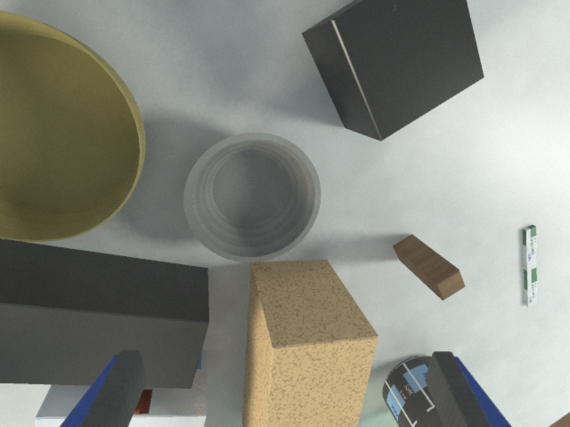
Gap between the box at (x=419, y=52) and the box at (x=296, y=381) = 4.2 inches
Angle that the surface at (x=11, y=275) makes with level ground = 90 deg
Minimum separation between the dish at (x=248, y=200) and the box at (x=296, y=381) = 0.7 inches
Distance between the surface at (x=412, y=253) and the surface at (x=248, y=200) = 5.4 inches
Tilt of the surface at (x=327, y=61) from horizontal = 90 deg
